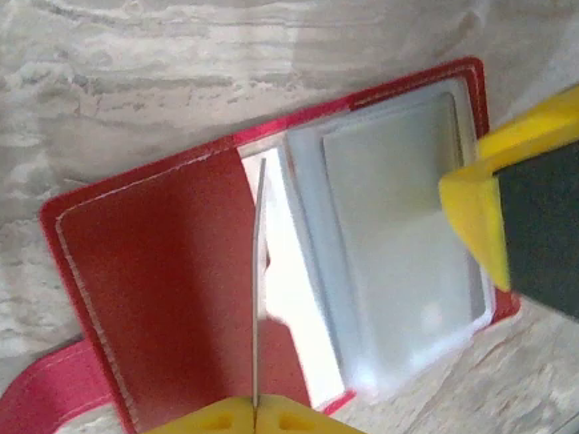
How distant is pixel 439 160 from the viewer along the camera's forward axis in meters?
0.188

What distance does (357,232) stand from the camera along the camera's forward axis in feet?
0.566

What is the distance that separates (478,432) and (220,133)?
178mm

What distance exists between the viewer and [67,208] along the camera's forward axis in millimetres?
135

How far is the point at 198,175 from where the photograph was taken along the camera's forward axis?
14.9 cm

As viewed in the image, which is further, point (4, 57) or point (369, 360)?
point (369, 360)

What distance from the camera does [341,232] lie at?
0.556 feet

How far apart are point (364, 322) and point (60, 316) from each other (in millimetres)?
97

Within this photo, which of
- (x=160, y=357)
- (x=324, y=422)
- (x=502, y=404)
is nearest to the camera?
(x=324, y=422)

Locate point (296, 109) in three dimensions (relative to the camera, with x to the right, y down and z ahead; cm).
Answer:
(0.2, -3.3, 16.6)

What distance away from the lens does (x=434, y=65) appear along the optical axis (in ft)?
0.623

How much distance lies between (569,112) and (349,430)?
13.9 centimetres

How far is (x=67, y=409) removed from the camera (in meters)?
0.142

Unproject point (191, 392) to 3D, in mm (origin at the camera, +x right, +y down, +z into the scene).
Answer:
(-29, 52, 152)

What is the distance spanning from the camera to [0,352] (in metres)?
0.133

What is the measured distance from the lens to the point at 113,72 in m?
0.137

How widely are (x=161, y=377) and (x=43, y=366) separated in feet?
0.108

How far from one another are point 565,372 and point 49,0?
0.874 feet

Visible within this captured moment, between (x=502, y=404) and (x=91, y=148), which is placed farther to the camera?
(x=502, y=404)

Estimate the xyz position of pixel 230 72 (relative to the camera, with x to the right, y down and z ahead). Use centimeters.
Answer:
(-1.7, -4.2, 15.3)

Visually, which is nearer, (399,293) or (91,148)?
(91,148)

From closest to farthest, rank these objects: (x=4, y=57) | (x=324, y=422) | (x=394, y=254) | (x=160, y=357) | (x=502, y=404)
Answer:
(x=324, y=422) → (x=4, y=57) → (x=160, y=357) → (x=394, y=254) → (x=502, y=404)
